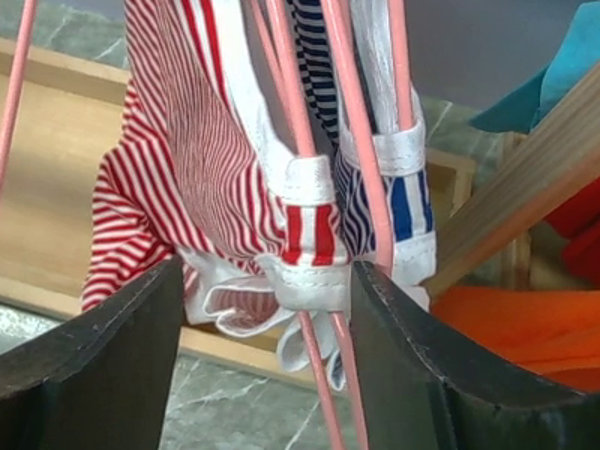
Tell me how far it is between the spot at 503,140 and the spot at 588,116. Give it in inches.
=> Somewhere around 14.9 in.
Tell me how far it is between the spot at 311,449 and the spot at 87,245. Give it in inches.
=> Somewhere around 10.8 in.
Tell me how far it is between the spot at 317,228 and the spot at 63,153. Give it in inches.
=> Somewhere around 18.6 in.
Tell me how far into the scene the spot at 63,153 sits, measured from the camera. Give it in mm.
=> It's about 578 mm away.
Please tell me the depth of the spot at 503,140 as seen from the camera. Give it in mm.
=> Approximately 627 mm.
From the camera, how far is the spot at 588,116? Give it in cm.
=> Approximately 26.1 cm.
